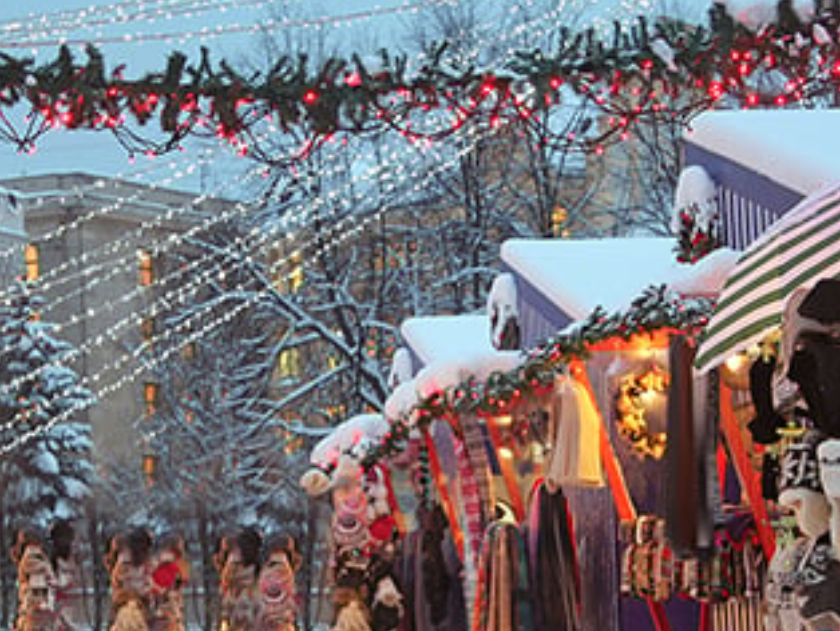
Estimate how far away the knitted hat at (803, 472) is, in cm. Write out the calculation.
Opposite edges: (798, 435), (801, 501)
Actual size ≈ 27.2 cm
Apparent size = √((801 - 798)² + (501 - 435)²) = 66 px
Focal length ≈ 2130 px
Depth = focal length · actual size / apparent size = 2130 · 27.2 / 66 = 877.8 cm
